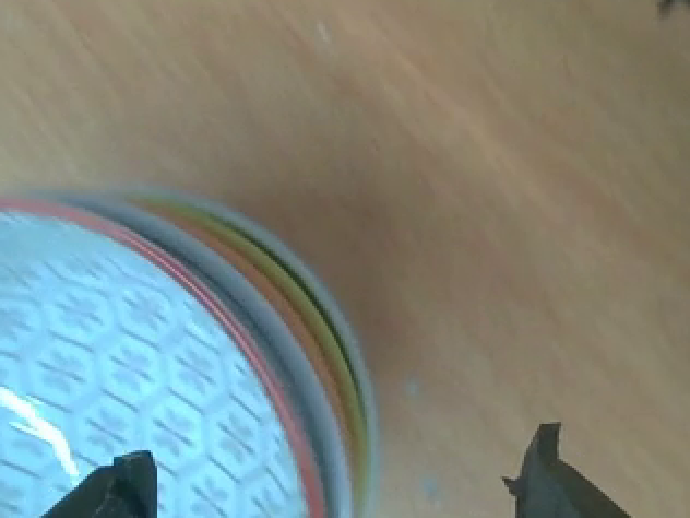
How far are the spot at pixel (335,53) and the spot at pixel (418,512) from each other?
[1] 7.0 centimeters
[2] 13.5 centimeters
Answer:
[2] 13.5 centimeters
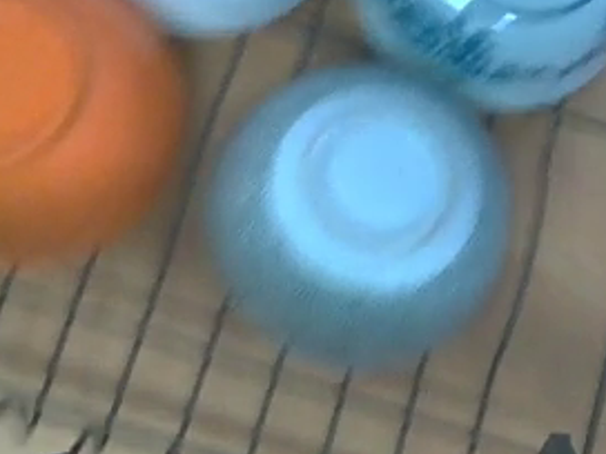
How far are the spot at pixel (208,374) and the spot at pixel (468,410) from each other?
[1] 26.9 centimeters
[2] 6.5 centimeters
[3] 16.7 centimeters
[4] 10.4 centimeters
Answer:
[4] 10.4 centimeters
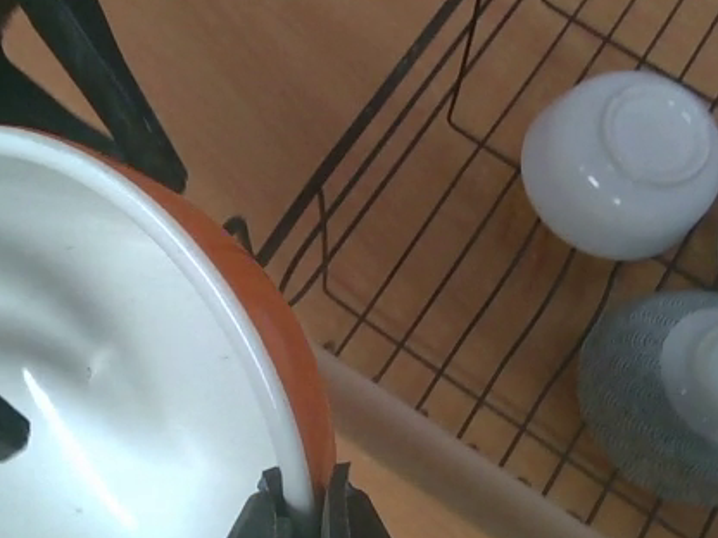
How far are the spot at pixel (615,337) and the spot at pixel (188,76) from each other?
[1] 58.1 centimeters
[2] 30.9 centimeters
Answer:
[2] 30.9 centimeters
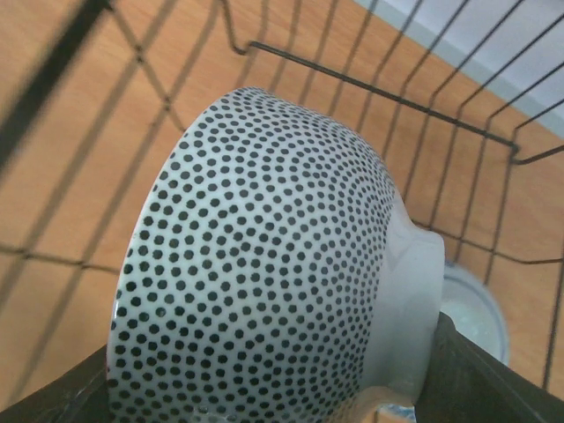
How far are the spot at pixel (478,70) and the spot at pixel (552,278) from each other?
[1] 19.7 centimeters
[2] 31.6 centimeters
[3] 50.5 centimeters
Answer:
[1] 19.7 centimeters
